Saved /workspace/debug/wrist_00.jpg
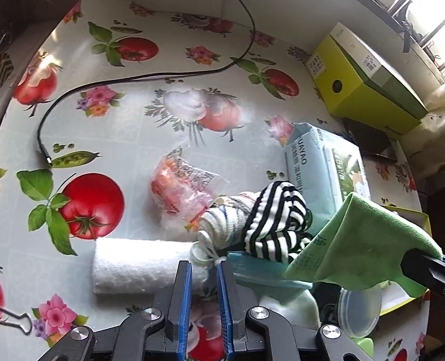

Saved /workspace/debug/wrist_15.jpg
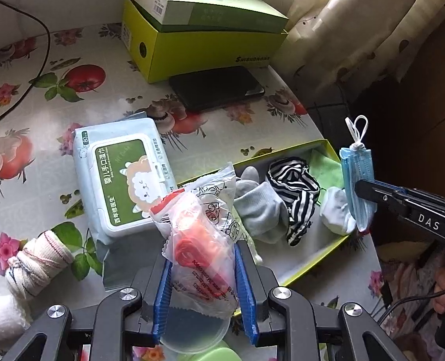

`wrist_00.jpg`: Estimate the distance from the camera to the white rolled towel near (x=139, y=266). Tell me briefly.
Somewhere near 17.4 cm.
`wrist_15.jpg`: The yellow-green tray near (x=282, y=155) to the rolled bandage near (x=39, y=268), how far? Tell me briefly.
Estimated: 32.9 cm.
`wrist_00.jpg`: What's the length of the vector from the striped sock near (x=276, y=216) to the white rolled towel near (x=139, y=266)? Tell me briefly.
About 12.0 cm, straight-line.
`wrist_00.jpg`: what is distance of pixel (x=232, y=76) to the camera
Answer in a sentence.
It's 34.2 cm away.
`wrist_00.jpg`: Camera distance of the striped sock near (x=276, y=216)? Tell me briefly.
Somewhere near 18.8 cm.
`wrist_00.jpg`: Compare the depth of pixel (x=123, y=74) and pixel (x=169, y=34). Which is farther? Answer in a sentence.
Pixel (x=169, y=34) is further.
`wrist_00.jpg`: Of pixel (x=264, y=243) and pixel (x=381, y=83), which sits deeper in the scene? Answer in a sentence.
I think pixel (x=381, y=83).
